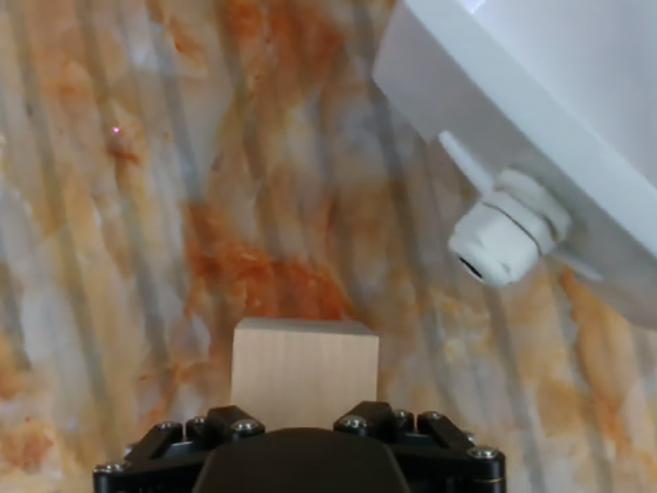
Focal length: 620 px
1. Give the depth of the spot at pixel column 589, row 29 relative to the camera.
Depth: 27.6 centimetres.
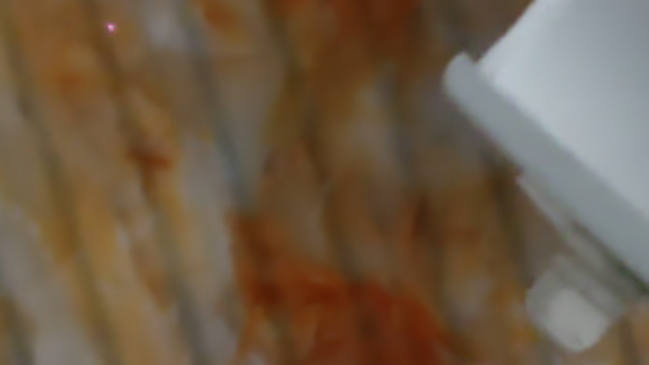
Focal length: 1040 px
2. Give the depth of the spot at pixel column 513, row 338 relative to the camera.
Depth: 49.3 centimetres.
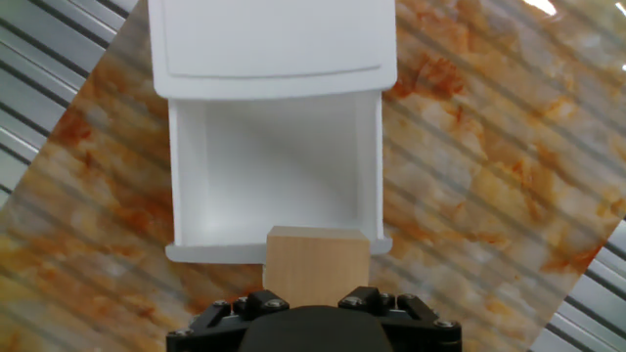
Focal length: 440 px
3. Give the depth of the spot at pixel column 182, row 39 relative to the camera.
Depth: 30.2 centimetres.
